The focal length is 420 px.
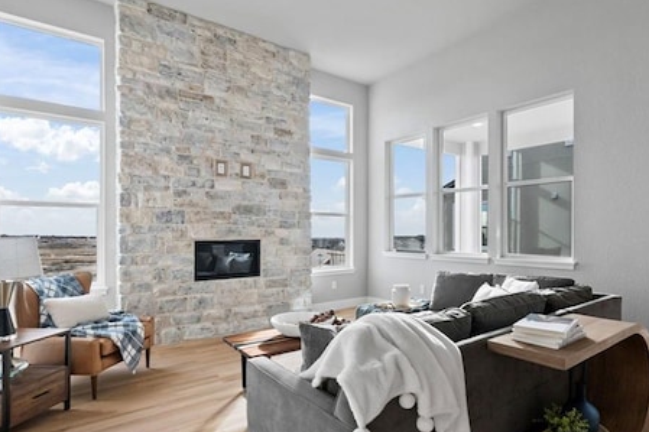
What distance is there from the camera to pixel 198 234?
4.84m

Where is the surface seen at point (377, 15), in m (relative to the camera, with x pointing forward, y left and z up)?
(4.52, -0.60, 2.15)

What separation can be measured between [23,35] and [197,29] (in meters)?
1.55

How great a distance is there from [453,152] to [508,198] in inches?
48.3

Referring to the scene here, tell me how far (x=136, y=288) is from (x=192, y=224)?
85 cm

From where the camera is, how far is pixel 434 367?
1537mm

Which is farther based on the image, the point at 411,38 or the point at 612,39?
the point at 411,38

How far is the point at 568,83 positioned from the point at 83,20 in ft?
15.8

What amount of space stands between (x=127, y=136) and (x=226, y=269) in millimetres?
1730

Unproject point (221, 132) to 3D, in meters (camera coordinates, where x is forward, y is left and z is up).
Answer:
(5.03, 1.14, 0.96)

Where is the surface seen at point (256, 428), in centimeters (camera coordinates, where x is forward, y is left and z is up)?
(208, 32, -105)

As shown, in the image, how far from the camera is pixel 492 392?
1801mm

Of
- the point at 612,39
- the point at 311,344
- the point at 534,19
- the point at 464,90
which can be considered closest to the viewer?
the point at 311,344

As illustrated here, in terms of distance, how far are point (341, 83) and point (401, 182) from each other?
174cm

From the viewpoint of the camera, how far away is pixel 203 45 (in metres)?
4.91

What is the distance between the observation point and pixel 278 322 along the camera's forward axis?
10.2 ft

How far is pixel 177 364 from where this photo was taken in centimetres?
391

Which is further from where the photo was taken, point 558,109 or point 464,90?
point 464,90

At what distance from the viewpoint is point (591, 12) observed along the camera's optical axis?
3604 mm

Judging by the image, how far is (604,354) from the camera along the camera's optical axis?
2209 mm

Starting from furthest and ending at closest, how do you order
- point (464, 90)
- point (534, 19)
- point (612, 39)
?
point (464, 90) → point (534, 19) → point (612, 39)

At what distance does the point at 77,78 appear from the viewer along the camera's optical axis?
458 cm

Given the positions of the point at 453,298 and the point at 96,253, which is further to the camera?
the point at 96,253
